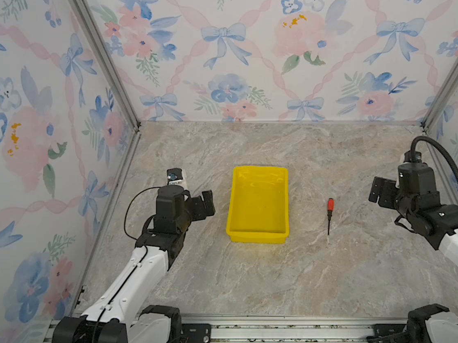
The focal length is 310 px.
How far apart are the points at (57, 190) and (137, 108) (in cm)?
49.9
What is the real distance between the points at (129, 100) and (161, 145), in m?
0.21
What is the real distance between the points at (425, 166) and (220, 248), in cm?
59.3
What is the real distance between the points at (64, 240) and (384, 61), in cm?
112.2
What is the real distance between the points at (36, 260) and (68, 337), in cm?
41.8
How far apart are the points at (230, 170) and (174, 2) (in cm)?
56.4
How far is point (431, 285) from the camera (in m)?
0.84
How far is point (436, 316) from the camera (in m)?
0.65
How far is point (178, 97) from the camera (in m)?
1.17
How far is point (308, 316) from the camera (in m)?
0.80
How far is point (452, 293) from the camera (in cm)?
82.8
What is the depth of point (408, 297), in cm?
81.9
